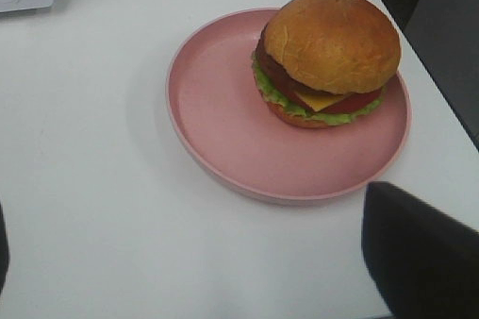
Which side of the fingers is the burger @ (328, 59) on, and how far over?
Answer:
11.8cm right.
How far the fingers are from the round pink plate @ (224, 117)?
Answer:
Around 30.3cm.
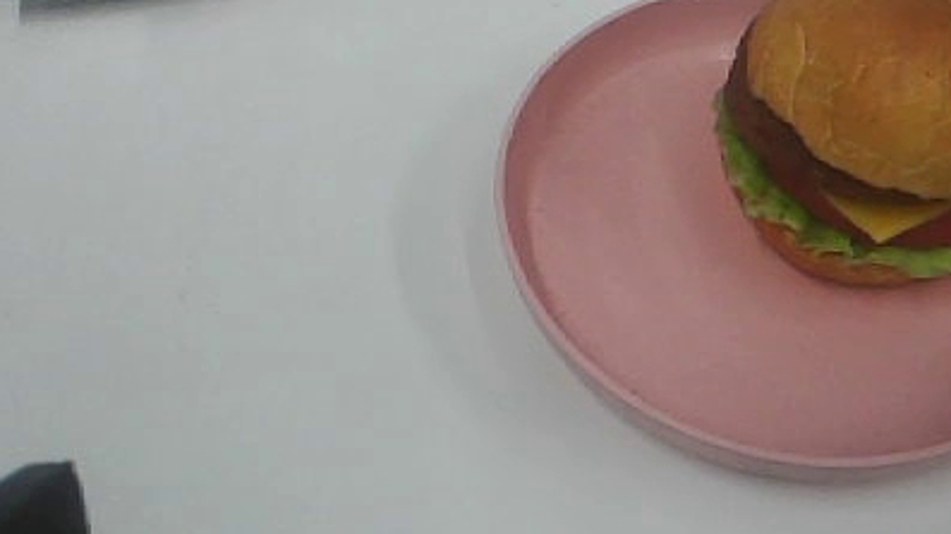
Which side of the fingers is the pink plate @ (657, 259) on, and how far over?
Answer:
5.2cm right.
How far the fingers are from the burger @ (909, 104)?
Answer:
Around 26.7cm.
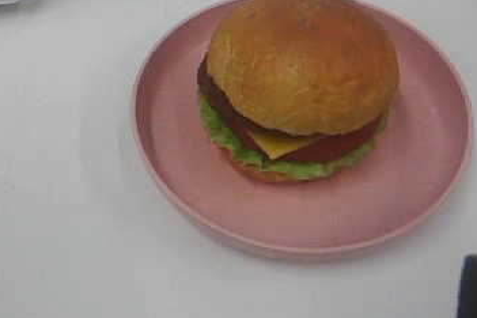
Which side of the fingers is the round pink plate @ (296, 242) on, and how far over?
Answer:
6.7cm right.
